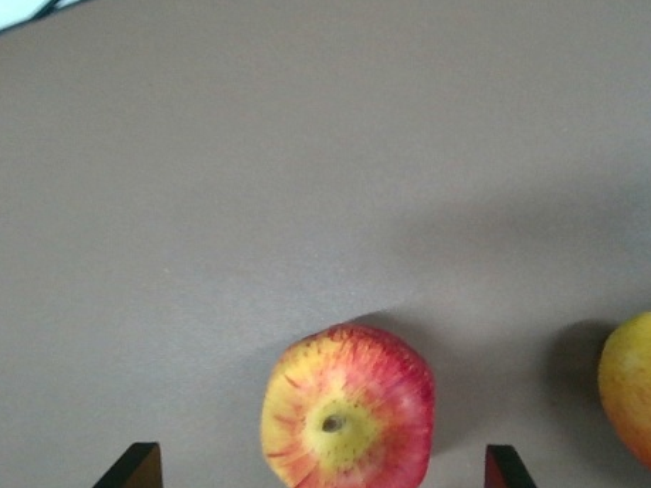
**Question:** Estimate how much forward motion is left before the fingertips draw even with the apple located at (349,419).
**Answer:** 3.5 centimetres in the pointing direction.

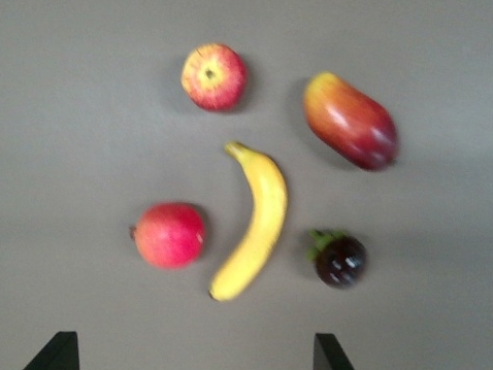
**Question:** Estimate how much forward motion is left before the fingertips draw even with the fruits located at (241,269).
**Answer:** 30.1 centimetres in the pointing direction.

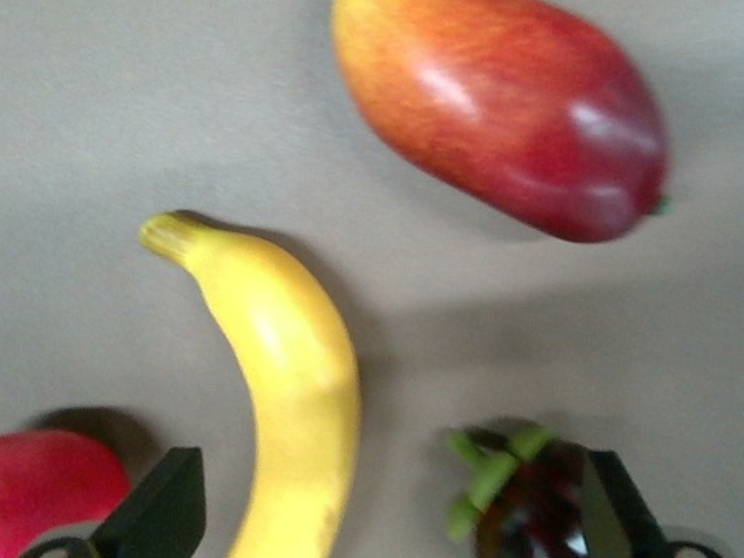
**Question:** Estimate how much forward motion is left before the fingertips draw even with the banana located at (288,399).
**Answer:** 5.9 centimetres in the pointing direction.

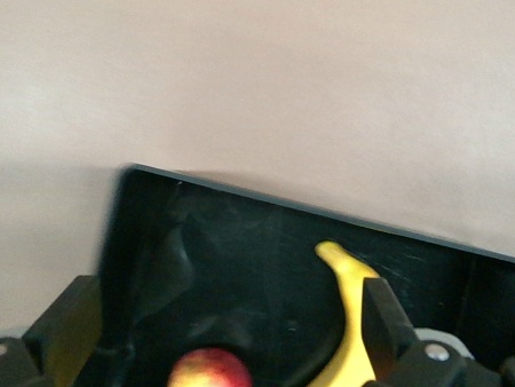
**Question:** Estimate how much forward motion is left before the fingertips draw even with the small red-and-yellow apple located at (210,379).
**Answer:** 16.8 centimetres in the pointing direction.

